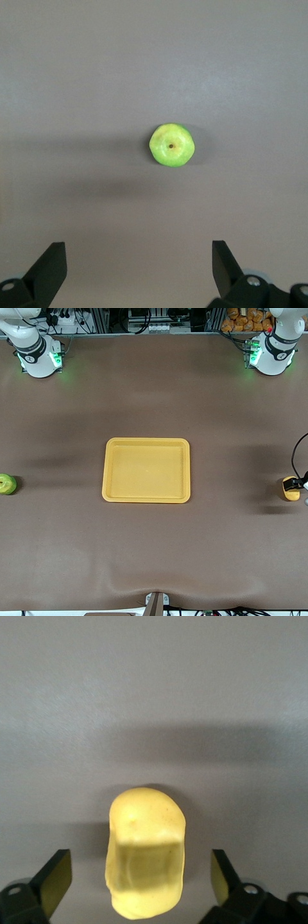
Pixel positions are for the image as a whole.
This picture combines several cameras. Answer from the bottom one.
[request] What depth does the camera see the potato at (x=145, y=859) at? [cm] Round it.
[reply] approx. 16 centimetres
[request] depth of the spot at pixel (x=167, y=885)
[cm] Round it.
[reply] approx. 16 centimetres
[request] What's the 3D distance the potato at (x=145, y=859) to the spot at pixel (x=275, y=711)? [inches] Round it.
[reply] approx. 6 inches
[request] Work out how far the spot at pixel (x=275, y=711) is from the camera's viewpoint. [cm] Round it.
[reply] approx. 19 centimetres
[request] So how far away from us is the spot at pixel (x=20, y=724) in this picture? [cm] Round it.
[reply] approx. 19 centimetres
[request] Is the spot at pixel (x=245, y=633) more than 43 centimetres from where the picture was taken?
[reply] no
